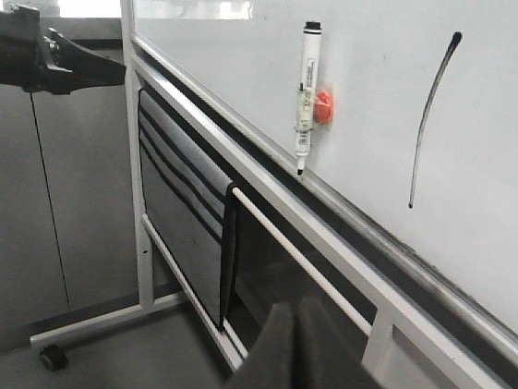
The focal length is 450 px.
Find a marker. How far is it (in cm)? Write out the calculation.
Location: (312, 30)
Endpoints: (299, 175), (313, 21)
Size in pixels = √((313 - 299)² + (175 - 21)²) = 155 px
Actual size ≈ 13.7 cm
Distance from the camera = focal length × actual size / size in pixels = 450 × 13.7 / 155 = 39.8 cm
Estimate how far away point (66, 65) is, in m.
0.40
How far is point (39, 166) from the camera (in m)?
0.99
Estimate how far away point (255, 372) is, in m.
0.08
